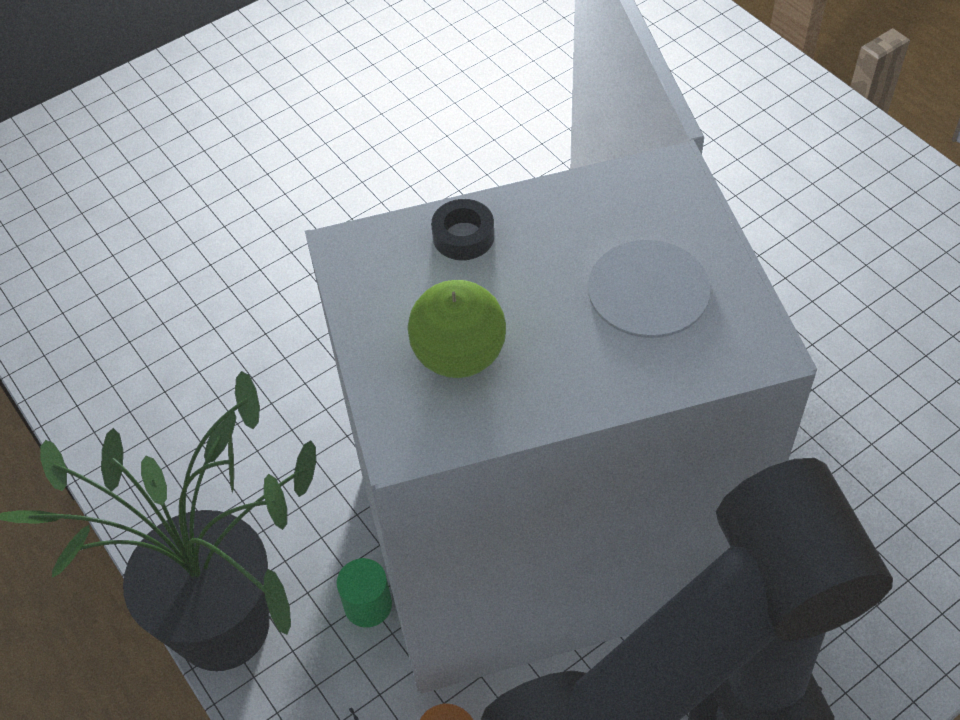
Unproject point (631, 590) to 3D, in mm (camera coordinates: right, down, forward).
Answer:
(149, 227, 1221)

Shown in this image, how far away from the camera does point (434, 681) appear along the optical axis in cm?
126.9

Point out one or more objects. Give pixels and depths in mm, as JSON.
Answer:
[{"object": "coaster", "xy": [649, 288], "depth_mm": 1029}]

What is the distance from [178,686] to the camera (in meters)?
2.264

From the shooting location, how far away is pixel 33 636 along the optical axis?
2.333 metres

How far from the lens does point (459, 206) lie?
1070 millimetres

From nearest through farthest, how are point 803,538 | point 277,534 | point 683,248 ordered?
point 803,538
point 683,248
point 277,534

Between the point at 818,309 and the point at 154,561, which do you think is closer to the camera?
the point at 154,561

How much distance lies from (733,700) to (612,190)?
1.557 feet

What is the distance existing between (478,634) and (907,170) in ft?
3.012

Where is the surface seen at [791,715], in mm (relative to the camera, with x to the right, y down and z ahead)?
(275, 314, 1094)

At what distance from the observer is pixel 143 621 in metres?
1.205

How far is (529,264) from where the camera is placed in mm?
1054

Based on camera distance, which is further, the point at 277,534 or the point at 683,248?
the point at 277,534

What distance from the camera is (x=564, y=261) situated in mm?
1055

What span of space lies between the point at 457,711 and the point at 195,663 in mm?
283

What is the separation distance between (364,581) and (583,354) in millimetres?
432

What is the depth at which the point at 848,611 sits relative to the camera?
895mm
